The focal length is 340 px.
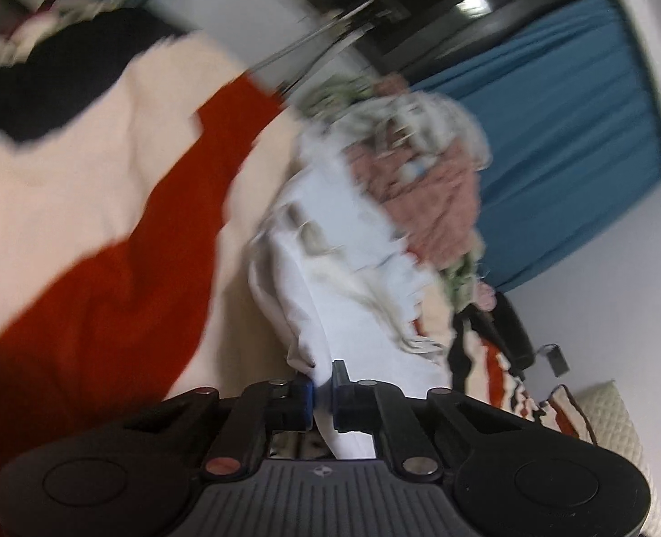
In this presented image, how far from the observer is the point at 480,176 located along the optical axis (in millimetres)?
1639

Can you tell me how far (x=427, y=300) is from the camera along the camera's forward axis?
630 millimetres

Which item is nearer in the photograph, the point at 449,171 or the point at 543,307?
the point at 449,171

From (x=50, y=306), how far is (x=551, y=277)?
2.391 metres

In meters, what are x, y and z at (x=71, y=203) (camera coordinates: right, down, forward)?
(-0.147, -0.039, 0.148)

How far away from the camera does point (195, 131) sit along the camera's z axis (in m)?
0.285

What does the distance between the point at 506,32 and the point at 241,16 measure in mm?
1357

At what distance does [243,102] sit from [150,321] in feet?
1.152

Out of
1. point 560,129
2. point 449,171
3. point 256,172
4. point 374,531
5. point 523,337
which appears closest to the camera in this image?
point 374,531

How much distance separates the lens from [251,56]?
1.329m

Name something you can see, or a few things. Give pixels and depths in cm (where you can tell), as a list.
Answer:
- striped blanket (71, 188): 15.2 cm
- white garment (319, 261)

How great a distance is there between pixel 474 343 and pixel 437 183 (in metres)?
0.589

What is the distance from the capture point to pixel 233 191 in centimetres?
30.0

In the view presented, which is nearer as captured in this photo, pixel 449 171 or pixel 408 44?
pixel 449 171

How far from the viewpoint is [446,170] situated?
1.093 meters

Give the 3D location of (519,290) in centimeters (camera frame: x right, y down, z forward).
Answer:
(129.3, 13.5, 204.1)

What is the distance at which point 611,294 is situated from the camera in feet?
4.799

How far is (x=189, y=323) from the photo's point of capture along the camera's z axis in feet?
0.590
